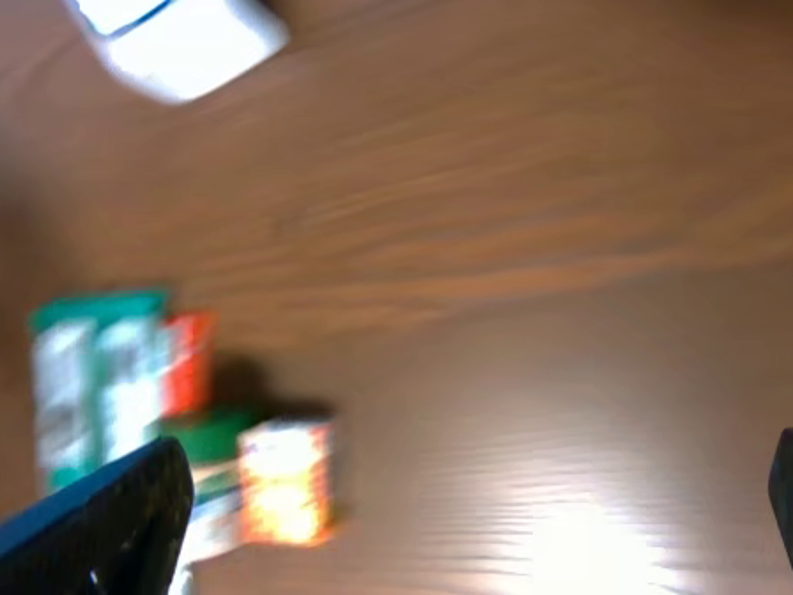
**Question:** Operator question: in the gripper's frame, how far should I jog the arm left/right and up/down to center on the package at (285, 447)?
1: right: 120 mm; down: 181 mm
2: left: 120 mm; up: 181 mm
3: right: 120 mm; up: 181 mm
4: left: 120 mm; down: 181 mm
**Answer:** 4: left: 120 mm; down: 181 mm

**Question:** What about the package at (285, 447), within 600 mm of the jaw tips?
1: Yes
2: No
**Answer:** 1: Yes

